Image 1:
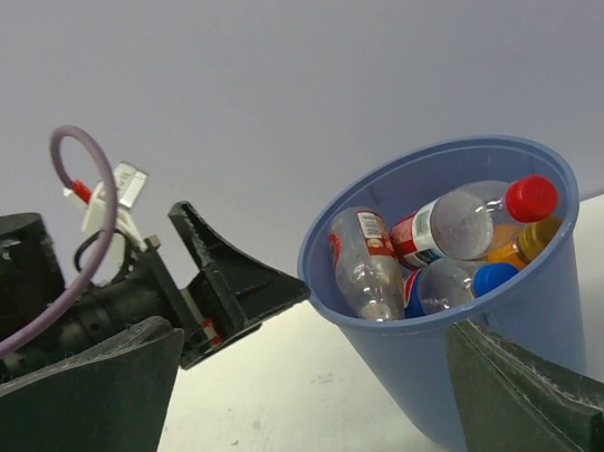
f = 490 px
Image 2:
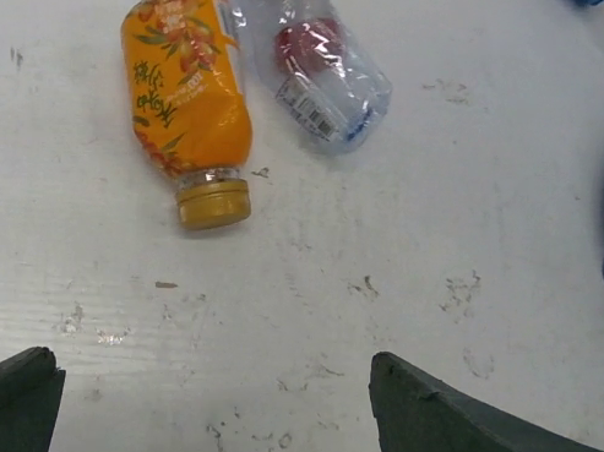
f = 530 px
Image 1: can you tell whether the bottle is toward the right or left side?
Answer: Right.
